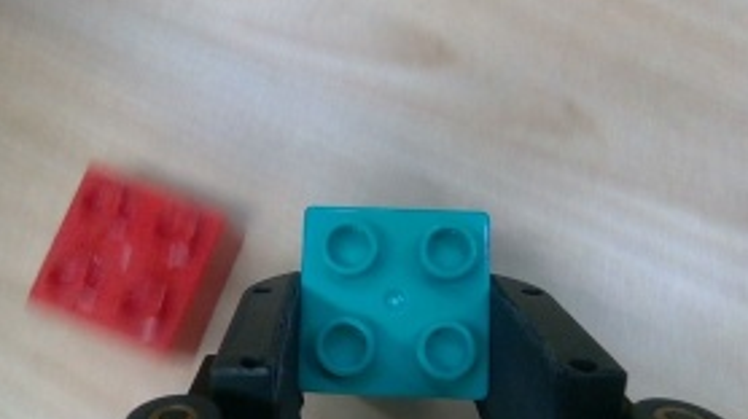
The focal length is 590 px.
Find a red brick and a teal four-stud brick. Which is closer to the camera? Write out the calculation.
Red brick: pixel (133, 269), depth ≈ 11.7 cm
Teal four-stud brick: pixel (396, 302), depth ≈ 9.6 cm
Comparison: 9.6 < 11.7
Closer to the camera: teal four-stud brick
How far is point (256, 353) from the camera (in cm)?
7.7
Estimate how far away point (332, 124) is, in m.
0.139
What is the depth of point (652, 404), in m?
0.073
